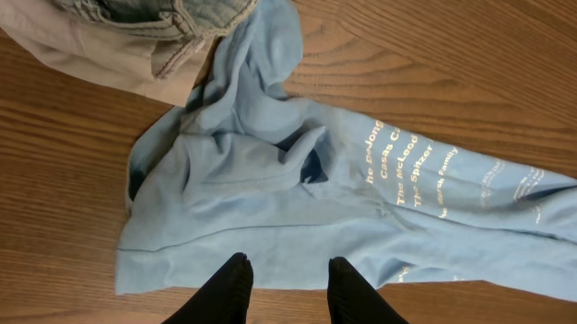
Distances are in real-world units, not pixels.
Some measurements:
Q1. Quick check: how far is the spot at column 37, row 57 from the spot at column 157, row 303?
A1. 213 mm

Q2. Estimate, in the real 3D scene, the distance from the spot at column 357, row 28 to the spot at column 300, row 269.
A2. 230 mm

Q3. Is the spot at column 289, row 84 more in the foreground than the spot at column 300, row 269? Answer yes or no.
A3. yes

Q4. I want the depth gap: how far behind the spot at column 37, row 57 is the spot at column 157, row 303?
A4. 84 mm

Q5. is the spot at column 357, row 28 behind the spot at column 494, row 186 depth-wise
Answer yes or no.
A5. no

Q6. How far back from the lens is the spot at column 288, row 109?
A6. 242 mm

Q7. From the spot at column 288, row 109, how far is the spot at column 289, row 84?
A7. 24 mm

